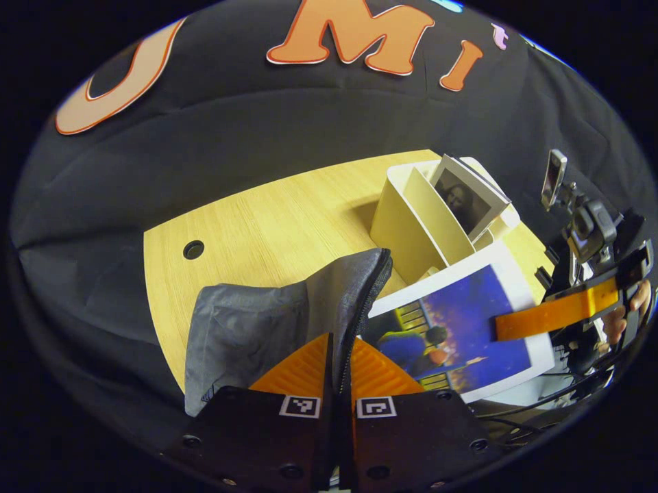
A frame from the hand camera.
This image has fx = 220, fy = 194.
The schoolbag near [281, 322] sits 33 cm from the camera.
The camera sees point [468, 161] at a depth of 46 cm.
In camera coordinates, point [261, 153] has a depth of 46 cm.
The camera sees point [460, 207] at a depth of 38 cm.
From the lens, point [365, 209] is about 55 cm away.
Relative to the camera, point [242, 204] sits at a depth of 52 cm.
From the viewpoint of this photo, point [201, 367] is 26 cm away.
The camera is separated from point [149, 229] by 45 cm.
